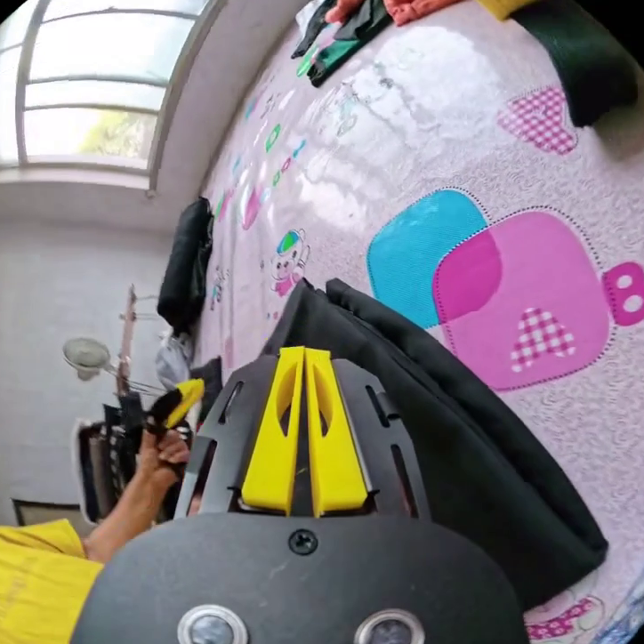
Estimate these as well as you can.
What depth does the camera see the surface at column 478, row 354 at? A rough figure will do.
about 15 centimetres
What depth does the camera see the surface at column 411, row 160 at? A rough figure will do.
about 22 centimetres
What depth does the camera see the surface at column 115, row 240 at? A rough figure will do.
about 159 centimetres
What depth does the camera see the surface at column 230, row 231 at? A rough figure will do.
about 68 centimetres
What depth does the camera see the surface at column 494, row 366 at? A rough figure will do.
about 14 centimetres
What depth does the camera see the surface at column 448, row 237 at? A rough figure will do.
about 18 centimetres
